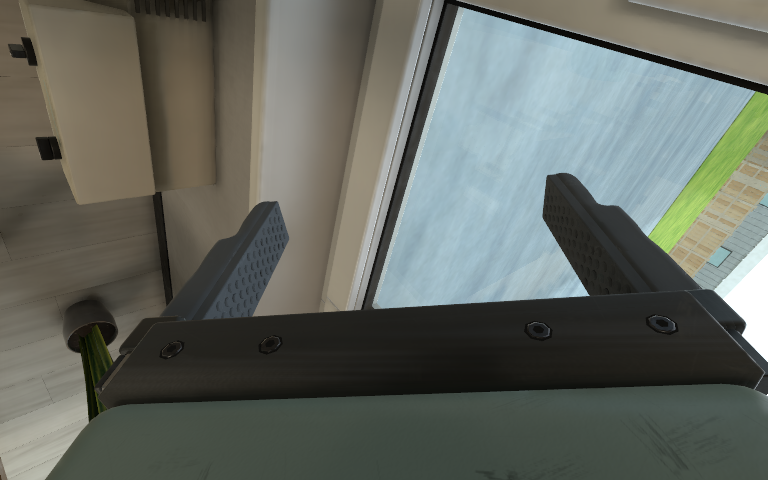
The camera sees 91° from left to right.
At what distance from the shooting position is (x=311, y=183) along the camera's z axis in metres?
0.58

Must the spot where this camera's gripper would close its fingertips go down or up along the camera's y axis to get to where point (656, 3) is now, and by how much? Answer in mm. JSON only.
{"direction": "up", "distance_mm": 130}

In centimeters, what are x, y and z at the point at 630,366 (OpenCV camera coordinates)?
(3.9, 2.0, 6.0)

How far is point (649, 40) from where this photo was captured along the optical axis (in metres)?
0.27

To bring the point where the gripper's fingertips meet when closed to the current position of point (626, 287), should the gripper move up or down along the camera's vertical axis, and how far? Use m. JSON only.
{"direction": "down", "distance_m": 0.025}

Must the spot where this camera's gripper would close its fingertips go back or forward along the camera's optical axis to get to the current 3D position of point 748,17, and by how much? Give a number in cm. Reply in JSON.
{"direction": "forward", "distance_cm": 3.8}

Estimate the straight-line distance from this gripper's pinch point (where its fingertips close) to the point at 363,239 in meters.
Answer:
0.42

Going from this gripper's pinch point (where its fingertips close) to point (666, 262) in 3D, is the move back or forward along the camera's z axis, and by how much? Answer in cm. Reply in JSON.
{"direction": "back", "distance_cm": 6.5}

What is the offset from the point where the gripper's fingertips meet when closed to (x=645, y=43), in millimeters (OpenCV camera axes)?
(178, -128, 111)

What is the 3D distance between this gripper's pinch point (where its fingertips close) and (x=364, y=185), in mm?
391

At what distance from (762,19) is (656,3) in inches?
2.12

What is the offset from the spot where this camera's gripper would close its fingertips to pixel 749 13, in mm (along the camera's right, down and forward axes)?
(181, -106, 37)

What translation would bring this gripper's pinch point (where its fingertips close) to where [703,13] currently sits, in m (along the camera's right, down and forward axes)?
(0.170, -0.115, 0.052)

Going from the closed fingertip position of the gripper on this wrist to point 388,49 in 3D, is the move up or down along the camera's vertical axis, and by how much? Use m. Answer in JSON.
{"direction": "up", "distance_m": 0.214}

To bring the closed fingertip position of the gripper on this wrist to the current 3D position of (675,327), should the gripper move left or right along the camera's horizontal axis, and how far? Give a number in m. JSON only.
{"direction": "right", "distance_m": 0.039}

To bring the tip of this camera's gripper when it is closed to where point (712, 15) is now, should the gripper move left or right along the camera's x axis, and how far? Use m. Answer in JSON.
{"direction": "right", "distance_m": 0.173}

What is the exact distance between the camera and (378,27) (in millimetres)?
459

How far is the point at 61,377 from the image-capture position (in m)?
1.48
